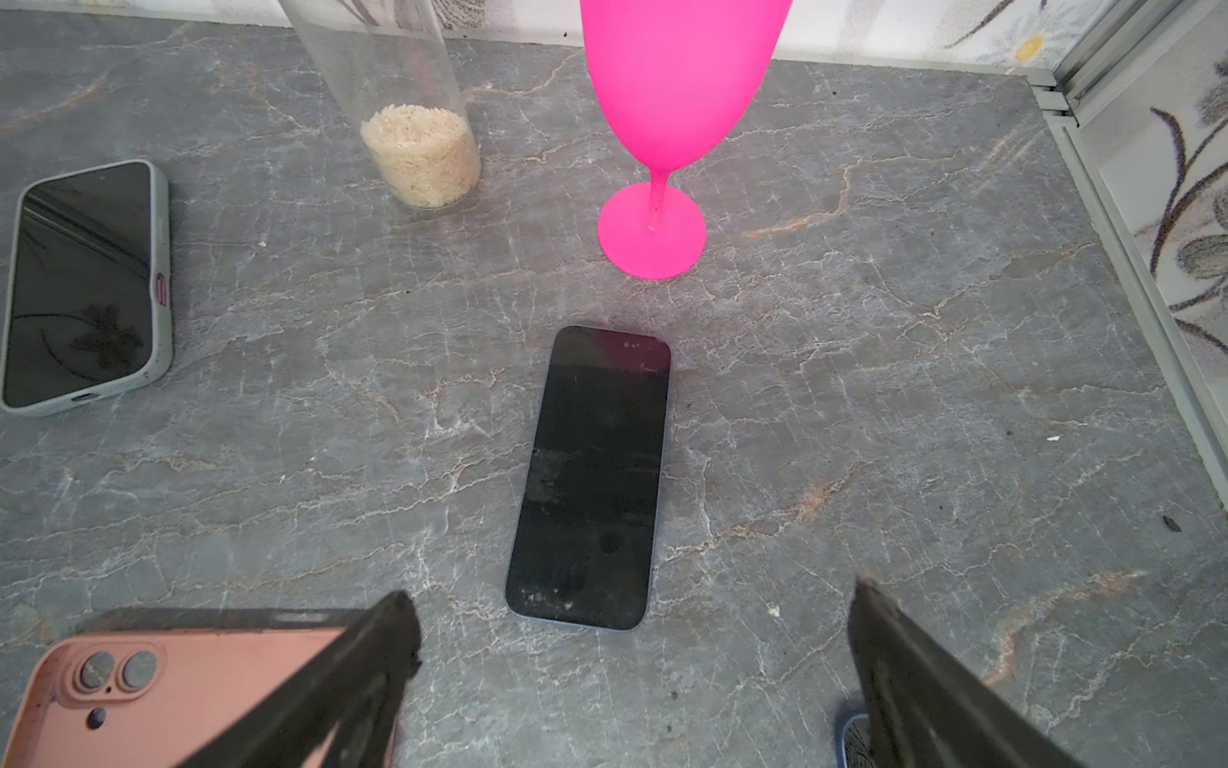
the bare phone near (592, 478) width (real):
0.069 meters
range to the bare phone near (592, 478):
0.230 meters
